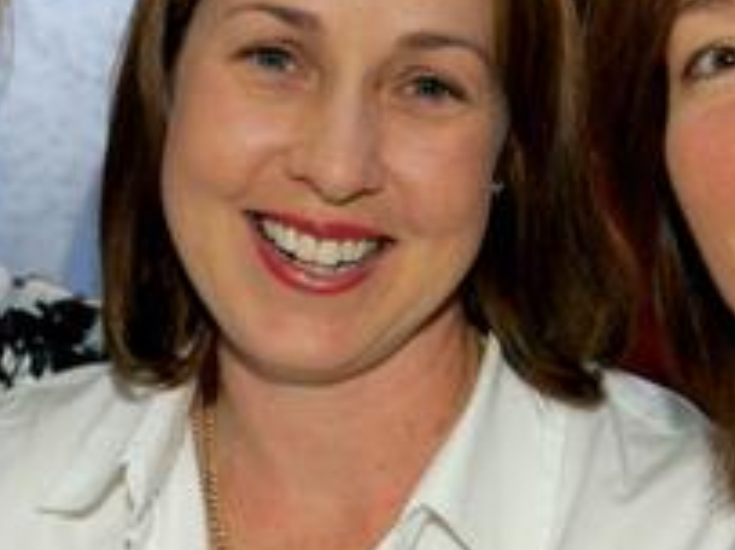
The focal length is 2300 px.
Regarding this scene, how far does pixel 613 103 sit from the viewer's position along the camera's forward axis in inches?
67.2

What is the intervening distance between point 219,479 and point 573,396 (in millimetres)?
297

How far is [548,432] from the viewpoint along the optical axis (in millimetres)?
1812

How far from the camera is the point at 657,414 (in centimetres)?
187

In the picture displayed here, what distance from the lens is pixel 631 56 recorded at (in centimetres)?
166

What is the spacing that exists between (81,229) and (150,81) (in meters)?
1.18

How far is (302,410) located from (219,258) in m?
0.15

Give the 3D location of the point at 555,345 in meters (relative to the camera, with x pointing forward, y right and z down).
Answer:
(1.89, 0.15, 0.06)

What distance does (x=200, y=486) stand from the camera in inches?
73.1

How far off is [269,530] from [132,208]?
1.07 feet

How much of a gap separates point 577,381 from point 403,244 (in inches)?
8.4

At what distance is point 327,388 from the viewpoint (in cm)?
183

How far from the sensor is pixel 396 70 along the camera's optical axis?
5.72 ft

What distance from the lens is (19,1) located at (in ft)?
9.80

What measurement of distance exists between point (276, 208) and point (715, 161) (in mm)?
346

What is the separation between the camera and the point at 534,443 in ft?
5.89

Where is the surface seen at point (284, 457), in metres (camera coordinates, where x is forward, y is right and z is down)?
(1.85, -0.07, 0.15)

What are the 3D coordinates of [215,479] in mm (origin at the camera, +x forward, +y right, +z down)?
(1879, -124, 167)
